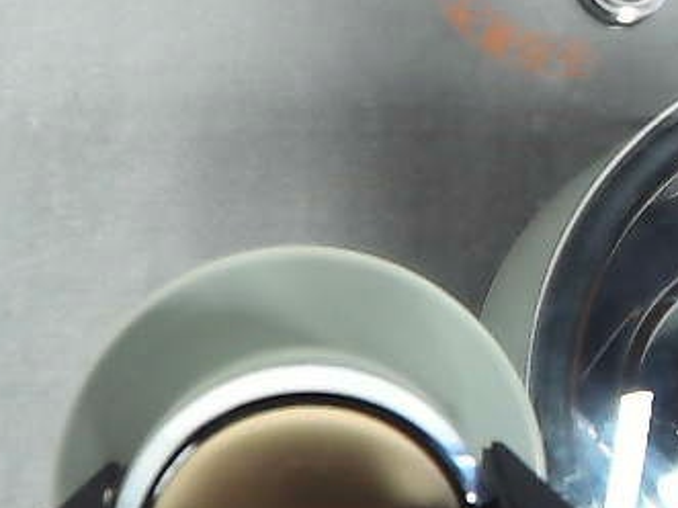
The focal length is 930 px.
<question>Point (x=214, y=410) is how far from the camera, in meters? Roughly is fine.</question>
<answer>I'd say 0.09 m.</answer>
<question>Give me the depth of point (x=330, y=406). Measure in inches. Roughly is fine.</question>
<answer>Close to 4 in.</answer>
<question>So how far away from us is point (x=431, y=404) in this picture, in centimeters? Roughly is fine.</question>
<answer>I'd estimate 9 cm.</answer>
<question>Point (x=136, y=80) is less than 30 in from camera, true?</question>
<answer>Yep.</answer>
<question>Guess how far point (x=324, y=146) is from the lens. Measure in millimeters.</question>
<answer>I'd say 452 mm.</answer>
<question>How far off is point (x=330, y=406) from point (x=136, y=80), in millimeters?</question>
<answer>~399 mm</answer>
